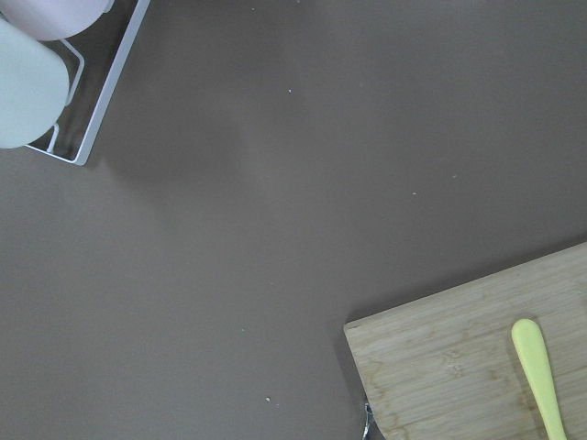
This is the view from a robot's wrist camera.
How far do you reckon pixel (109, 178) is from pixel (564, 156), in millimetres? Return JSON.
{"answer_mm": 379}
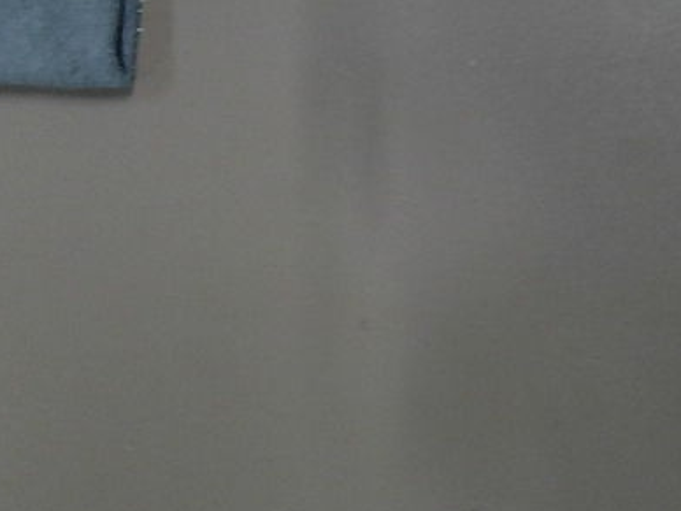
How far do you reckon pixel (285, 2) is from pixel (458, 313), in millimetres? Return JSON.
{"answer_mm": 132}
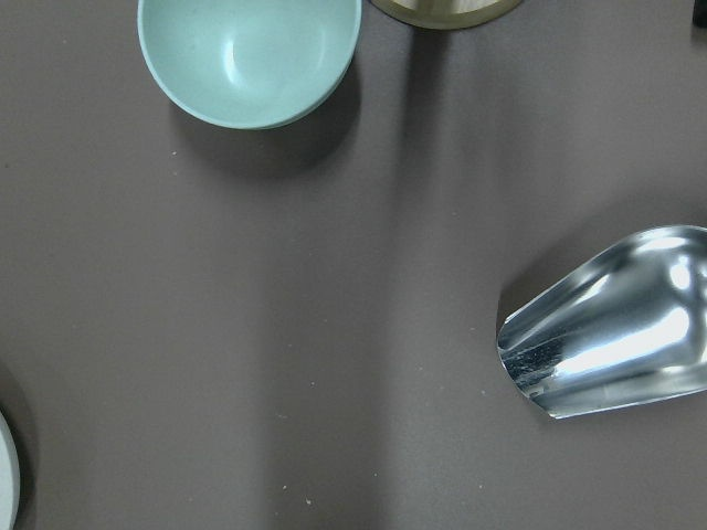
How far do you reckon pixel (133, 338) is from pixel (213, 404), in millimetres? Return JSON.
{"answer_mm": 75}
